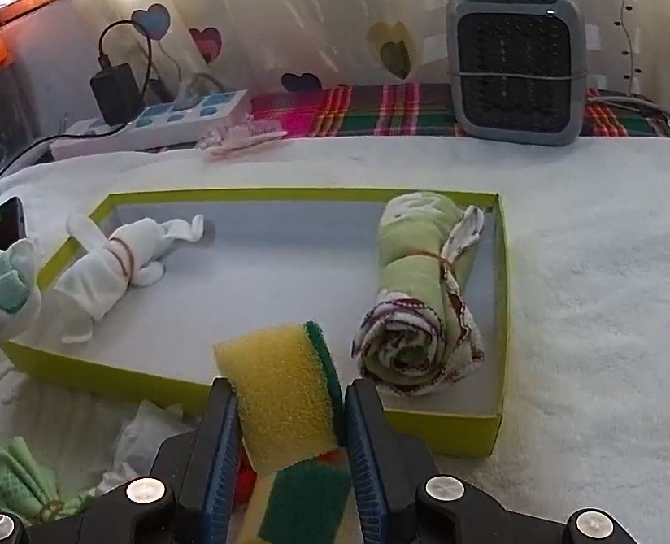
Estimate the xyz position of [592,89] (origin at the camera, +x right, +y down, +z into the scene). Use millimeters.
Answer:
(298, -204, 490)

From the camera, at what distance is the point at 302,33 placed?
50.6 centimetres

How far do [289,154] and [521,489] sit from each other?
33.7 cm

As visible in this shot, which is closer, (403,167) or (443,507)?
(443,507)

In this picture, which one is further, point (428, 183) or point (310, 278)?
point (428, 183)

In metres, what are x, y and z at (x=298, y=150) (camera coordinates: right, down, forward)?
(-0.031, -0.109, 0.437)

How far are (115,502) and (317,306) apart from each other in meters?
0.207

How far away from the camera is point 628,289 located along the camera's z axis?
0.252 meters

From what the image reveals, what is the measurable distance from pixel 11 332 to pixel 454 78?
0.374 metres

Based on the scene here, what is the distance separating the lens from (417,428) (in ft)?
0.615

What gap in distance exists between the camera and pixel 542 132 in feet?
1.244

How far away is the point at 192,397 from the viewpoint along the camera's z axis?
0.211 metres

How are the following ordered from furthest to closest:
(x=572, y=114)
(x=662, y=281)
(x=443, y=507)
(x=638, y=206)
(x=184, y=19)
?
1. (x=184, y=19)
2. (x=572, y=114)
3. (x=638, y=206)
4. (x=662, y=281)
5. (x=443, y=507)

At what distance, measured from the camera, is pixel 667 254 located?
0.866 ft

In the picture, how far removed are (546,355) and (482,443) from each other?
0.069 metres

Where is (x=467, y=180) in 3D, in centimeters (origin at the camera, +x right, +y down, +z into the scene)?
(10.0, -6.8, 36.2)

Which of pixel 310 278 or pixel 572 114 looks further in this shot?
pixel 572 114

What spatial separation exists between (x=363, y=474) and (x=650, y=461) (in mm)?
166

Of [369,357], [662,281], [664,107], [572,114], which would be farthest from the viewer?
[664,107]

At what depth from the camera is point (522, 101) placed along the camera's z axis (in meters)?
0.372

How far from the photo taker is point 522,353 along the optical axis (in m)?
0.235

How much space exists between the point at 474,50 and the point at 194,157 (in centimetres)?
27.3

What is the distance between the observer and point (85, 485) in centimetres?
20.8
